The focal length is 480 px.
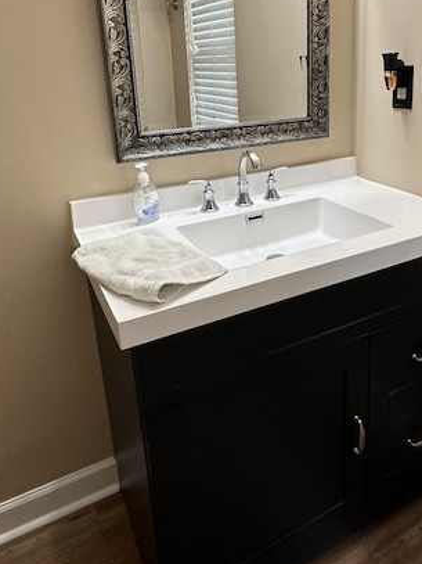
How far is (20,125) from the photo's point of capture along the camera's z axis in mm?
1249

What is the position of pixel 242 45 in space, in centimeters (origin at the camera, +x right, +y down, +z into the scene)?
(10, -74, 139)

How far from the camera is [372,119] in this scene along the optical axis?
153 centimetres

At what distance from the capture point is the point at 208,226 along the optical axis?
4.50 feet

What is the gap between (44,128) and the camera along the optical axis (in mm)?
1273

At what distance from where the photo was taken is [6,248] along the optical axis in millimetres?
1362

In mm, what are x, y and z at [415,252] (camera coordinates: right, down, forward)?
(514, -78, 1153)

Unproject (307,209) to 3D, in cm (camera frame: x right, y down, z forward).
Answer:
(31, -24, 150)

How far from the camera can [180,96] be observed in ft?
4.46

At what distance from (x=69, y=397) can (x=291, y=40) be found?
50.9 inches

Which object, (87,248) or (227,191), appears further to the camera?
(227,191)

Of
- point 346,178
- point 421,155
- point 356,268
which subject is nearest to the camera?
point 356,268

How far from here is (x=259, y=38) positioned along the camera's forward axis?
55.1 inches

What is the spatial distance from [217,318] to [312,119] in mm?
888

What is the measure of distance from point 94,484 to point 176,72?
1313 millimetres

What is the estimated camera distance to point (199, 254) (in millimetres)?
1112

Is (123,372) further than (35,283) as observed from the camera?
No

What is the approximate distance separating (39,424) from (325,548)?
877 mm

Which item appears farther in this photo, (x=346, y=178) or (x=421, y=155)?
(x=346, y=178)

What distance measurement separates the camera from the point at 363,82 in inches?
59.8

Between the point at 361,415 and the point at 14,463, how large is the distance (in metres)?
1.01

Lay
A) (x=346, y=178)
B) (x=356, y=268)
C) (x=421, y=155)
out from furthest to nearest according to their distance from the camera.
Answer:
1. (x=346, y=178)
2. (x=421, y=155)
3. (x=356, y=268)

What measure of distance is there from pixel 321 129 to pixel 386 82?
0.27 meters
